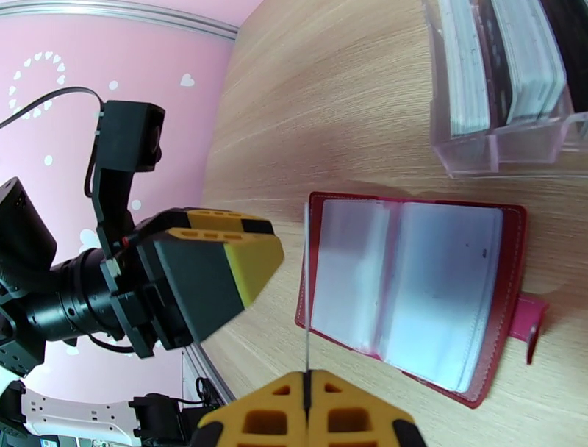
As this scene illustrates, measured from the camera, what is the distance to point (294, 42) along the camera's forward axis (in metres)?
0.34

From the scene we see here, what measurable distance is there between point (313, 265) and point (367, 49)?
18.7 centimetres

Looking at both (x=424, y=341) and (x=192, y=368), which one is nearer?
(x=424, y=341)

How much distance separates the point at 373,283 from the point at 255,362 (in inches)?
8.48

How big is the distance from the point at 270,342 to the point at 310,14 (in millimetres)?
393

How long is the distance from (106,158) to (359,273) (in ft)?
0.57

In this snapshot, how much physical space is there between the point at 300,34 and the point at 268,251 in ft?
1.02

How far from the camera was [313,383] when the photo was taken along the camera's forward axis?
0.08 metres

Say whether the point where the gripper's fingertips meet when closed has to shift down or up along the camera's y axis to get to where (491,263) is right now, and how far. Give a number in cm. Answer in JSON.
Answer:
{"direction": "up", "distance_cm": 3.3}

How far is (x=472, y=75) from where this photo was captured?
0.09 m

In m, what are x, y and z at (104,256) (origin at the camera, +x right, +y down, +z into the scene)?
(-0.125, 0.016, 0.162)

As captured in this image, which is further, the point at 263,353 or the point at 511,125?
the point at 263,353

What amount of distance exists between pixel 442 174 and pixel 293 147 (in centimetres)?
18.0

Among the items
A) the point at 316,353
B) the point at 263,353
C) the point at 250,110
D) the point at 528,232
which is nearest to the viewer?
the point at 528,232

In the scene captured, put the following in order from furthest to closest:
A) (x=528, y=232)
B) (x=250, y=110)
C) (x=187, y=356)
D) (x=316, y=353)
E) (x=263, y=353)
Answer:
(x=187, y=356), (x=250, y=110), (x=263, y=353), (x=316, y=353), (x=528, y=232)

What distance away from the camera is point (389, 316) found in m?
0.17

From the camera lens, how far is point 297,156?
304mm

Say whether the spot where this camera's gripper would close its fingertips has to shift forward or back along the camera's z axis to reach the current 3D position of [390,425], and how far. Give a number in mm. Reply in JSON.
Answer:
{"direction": "back", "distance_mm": 32}

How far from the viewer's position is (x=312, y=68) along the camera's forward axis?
299 millimetres

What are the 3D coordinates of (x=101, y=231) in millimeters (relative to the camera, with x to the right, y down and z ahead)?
(-116, 0, 148)

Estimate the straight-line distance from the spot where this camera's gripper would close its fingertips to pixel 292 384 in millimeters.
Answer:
13

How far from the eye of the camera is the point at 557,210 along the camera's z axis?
0.10 metres

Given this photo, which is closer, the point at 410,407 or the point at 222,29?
the point at 410,407

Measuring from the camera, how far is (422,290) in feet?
0.52

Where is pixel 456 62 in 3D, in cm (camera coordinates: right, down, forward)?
(6.1, -6.7, 9.8)

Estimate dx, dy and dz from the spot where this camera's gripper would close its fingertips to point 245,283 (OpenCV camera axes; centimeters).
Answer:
(-3.1, -2.3, 6.2)

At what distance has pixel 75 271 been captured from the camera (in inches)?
6.14
